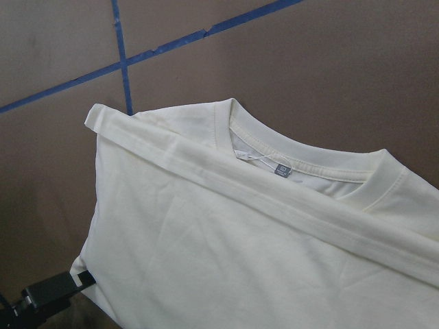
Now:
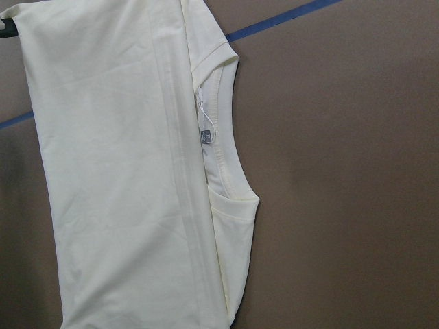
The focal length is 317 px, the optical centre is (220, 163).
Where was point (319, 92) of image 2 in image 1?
[341, 74]
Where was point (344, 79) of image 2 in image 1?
[368, 60]
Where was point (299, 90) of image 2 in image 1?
[319, 72]
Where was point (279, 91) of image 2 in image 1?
[298, 72]
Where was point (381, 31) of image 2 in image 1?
[408, 10]
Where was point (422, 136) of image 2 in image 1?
out of view
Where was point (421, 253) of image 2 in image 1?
out of view
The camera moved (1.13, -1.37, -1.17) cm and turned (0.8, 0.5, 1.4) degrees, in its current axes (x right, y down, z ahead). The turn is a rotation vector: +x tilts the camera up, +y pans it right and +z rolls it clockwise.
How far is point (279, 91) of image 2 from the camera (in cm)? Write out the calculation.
In image 1: (298, 72)
Lens distortion: small
Without the rotation = (298, 72) rotated by (-0.8, -0.5, -1.4) degrees = (293, 75)
Disparity in y = 75 − 91 = -16 px
Pixels from centre = 75 − 163 = -88 px
Depth = (focal length × move down − pixels from centre × move ahead) / disparity = (317 × (-1.37) − (-88) × (-1.17)) / (-16) = (-434.29 − 102.96) / (-16) = -537.25 / (-16) = 33.6 cm
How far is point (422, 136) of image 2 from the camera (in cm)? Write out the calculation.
In image 1: out of view, so can't triangulate
Depth by eye ≈ 28.4 cm
